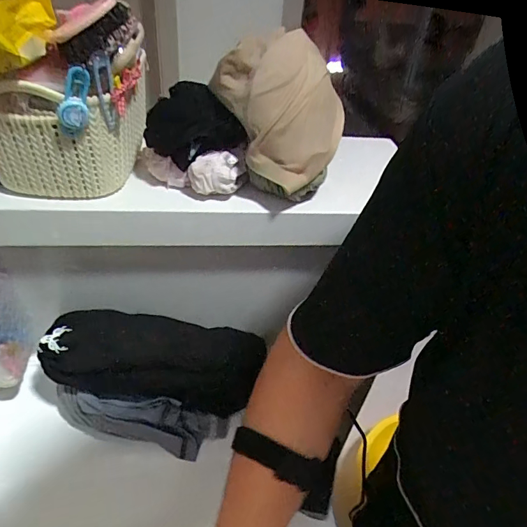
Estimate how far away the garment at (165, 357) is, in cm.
49.5
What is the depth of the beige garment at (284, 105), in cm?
38.7
